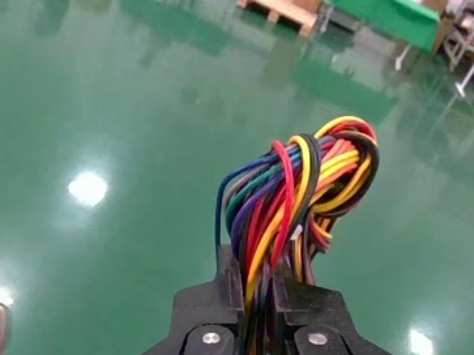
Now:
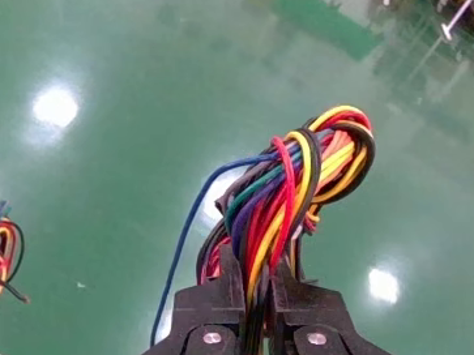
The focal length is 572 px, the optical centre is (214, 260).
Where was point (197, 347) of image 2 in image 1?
on the gripper
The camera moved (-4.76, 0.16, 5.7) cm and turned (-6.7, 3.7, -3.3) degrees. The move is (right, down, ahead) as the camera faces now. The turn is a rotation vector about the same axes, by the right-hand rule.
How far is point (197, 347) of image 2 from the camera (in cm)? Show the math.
Same point in image 1: it moves with the camera, so can't triangulate
Estimated depth: about 11.2 cm
